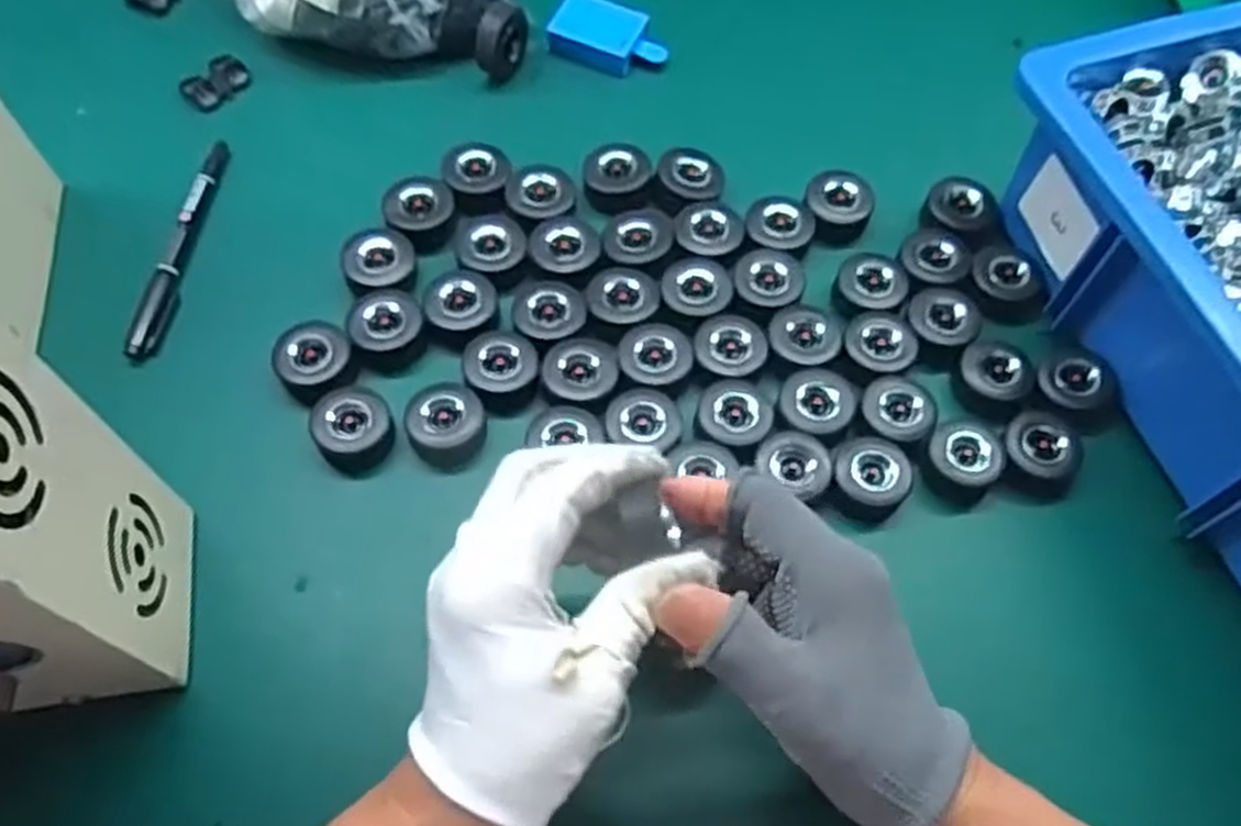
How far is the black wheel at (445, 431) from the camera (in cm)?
42.7
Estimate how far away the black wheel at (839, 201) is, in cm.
48.6
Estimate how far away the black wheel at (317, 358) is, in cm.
43.6
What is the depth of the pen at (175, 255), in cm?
46.3
